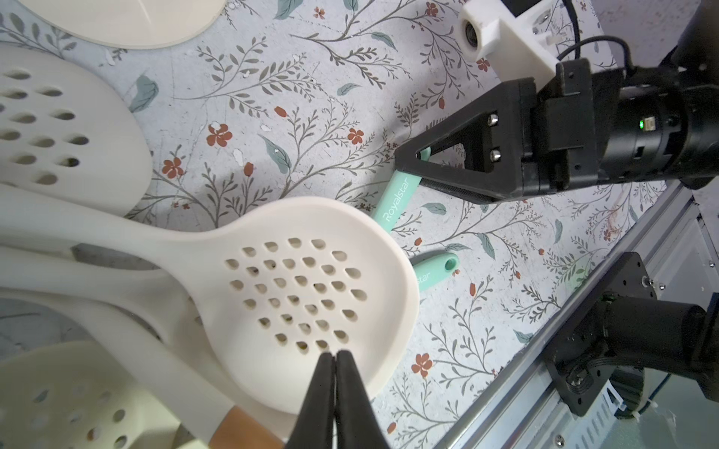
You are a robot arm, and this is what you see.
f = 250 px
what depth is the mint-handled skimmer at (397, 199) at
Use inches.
7.5 in
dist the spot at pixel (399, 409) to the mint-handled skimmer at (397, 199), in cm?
15.3 cm
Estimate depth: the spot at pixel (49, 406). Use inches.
4.5 in
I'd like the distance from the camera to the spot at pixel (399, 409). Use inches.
7.6 in
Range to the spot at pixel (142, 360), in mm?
117 mm
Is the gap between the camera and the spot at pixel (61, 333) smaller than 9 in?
yes
